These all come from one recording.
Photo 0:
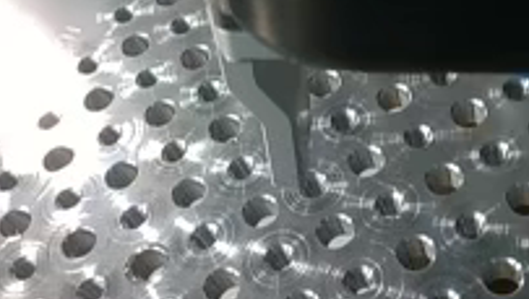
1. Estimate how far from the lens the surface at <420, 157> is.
19.0 centimeters
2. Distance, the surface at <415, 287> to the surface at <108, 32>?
12.6 centimeters
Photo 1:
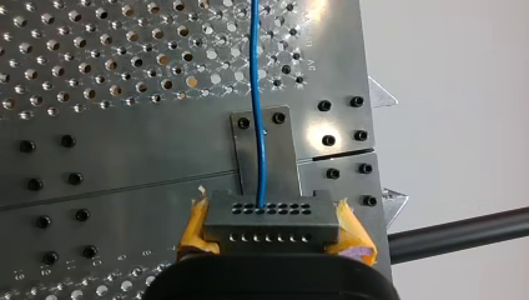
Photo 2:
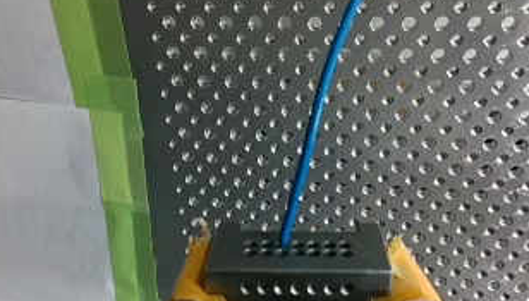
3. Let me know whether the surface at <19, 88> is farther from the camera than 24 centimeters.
yes
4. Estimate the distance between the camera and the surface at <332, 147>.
37.6 centimeters
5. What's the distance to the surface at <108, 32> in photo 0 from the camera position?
24.5 centimeters
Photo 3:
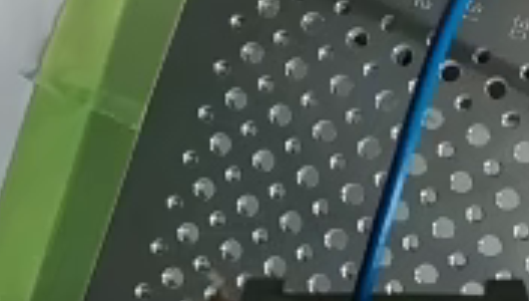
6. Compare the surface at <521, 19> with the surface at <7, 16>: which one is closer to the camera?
the surface at <521, 19>
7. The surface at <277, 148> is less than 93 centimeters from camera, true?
yes
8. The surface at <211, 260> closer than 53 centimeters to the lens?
yes
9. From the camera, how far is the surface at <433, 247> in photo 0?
17.6 centimeters
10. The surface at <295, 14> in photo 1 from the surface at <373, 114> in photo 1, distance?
12.6 centimeters
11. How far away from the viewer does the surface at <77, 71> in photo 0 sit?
23.9 centimeters
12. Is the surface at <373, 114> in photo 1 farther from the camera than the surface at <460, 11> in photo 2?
yes
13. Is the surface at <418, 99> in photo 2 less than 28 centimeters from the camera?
no
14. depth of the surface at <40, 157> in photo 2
43.9 centimeters
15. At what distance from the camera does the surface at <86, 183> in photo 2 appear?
43.7 centimeters
